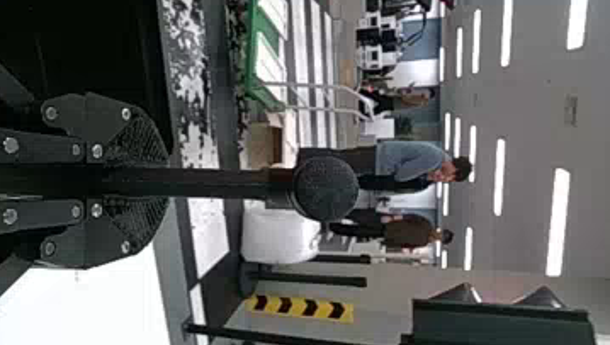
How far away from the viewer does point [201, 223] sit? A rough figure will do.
211 cm
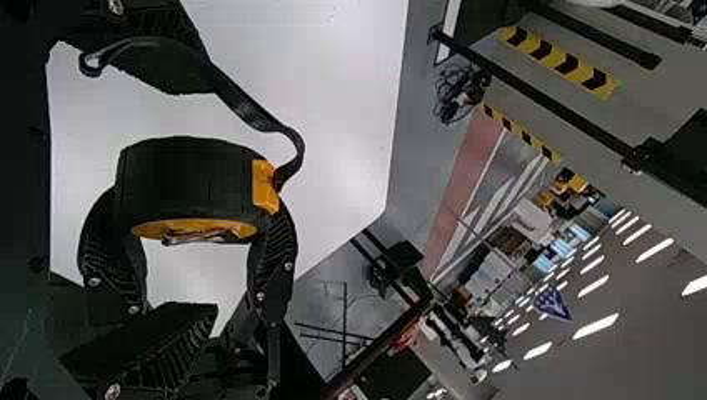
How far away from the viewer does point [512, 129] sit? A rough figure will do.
284 cm
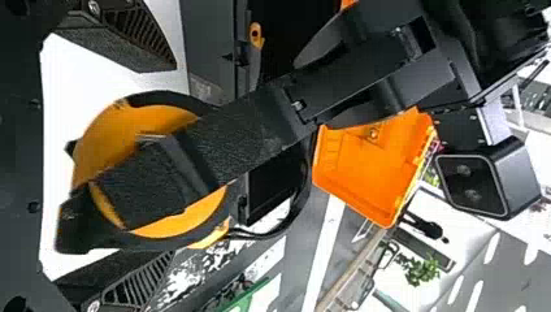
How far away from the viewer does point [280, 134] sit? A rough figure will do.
12 cm
